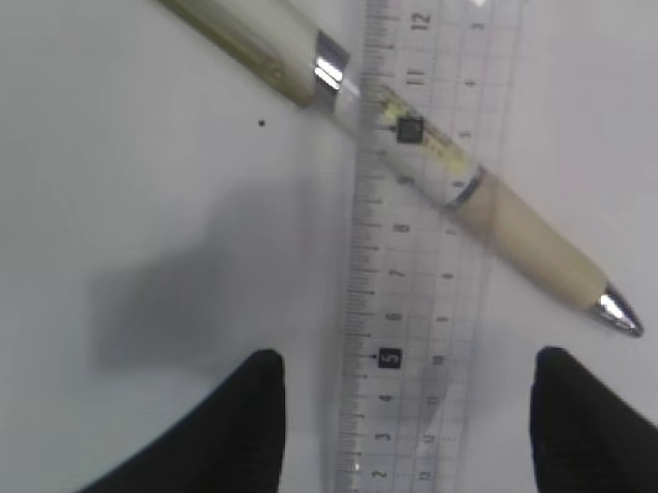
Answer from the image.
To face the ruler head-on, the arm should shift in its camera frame up.
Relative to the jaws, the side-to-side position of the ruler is 0.6 centimetres to the right.
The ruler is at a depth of 12.3 centimetres.
